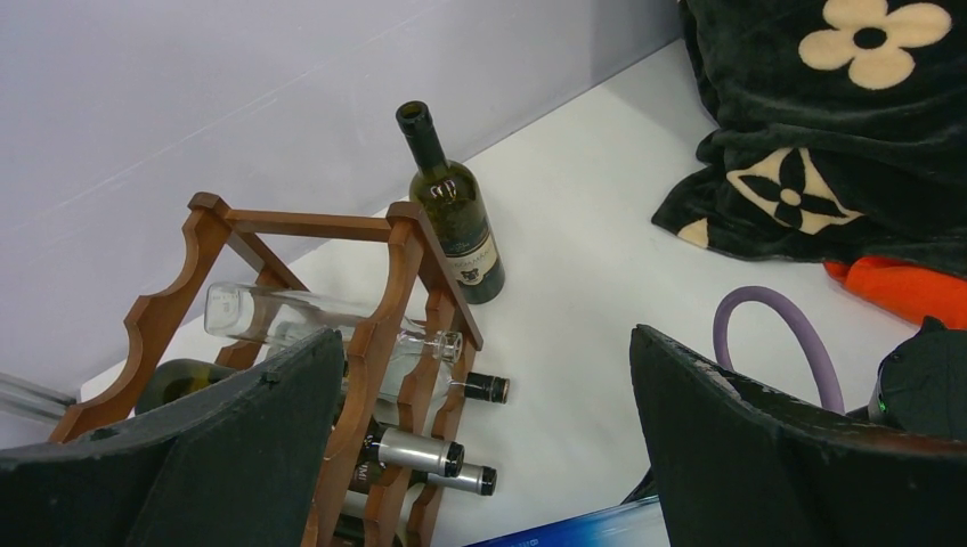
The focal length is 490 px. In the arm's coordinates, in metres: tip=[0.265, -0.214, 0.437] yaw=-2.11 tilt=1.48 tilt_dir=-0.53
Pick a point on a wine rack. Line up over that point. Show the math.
Wine rack: at (219, 227)
Where the gripper would land: (563, 526)
Gap right in the picture ≈ -0.288 m
Gap up in the picture ≈ 0.232 m
Picture right, in the arm's axes = (cos(yaw), sin(yaw)) = (cos(-2.11), sin(-2.11)) = (-0.513, -0.858)
Picture up, in the arm's axes = (-sin(yaw), cos(yaw)) = (0.858, -0.513)
Move = gap right * picture right + gap up * picture up = -0.288 * (-0.513, -0.858) + 0.232 * (0.858, -0.513) = (0.347, 0.128) m
New position = tip + move = (0.265, -0.214) + (0.347, 0.128) = (0.612, -0.086) m
Distance to move = sqrt(0.347^2 + 0.128^2) = 0.370 m
Lined up to begin with (within 0.02 m)? 0.370 >= 0.02, so no
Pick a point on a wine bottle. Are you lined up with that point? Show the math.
Wine bottle: at (240, 302)
Where the gripper would land: (563, 526)
Gap right in the picture ≈ -0.295 m
Gap up in the picture ≈ 0.188 m
Picture right, in the arm's axes = (cos(yaw), sin(yaw)) = (cos(-2.11), sin(-2.11)) = (-0.513, -0.858)
Picture up, in the arm's axes = (-sin(yaw), cos(yaw)) = (0.858, -0.513)
Move = gap right * picture right + gap up * picture up = -0.295 * (-0.513, -0.858) + 0.188 * (0.858, -0.513) = (0.313, 0.157) m
New position = tip + move = (0.265, -0.214) + (0.313, 0.157) = (0.578, -0.057) m
Distance to move = sqrt(0.313^2 + 0.157^2) = 0.350 m
Lined up (within 0.02 m)? 0.350 >= 0.02, so no
